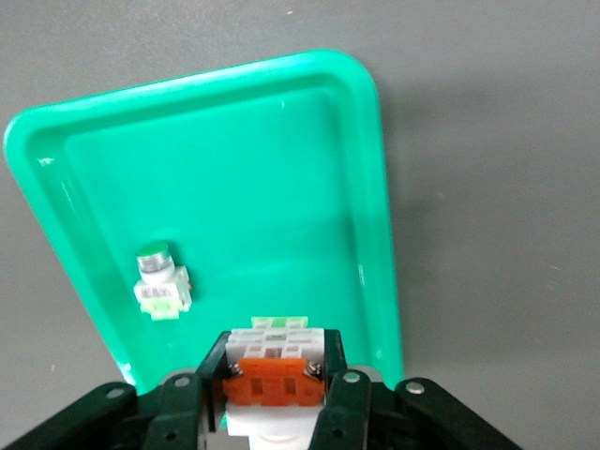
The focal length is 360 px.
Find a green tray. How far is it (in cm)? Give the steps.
Location: (248, 166)
Edge pixels: (53, 245), (389, 214)
Span in pixels = √((389 - 53)² + (245 - 214)²) = 337 px
Actual span ≈ 26.2 cm
Depth = focal length × actual span / span in pixels = 360 × 26.2 / 337 = 28.0 cm
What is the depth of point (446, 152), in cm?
27.7
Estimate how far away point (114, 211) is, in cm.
30.3
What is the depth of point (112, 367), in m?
0.381
